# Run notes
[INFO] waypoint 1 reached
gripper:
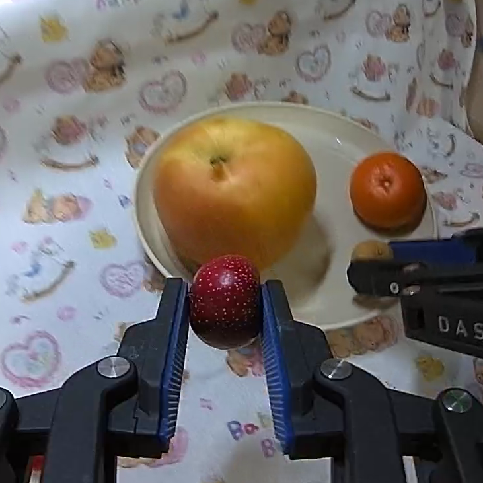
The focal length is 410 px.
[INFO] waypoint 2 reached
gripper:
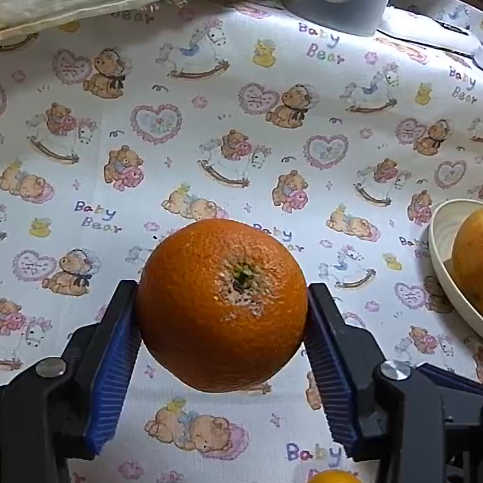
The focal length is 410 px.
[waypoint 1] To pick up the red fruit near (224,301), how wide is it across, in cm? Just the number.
2.1
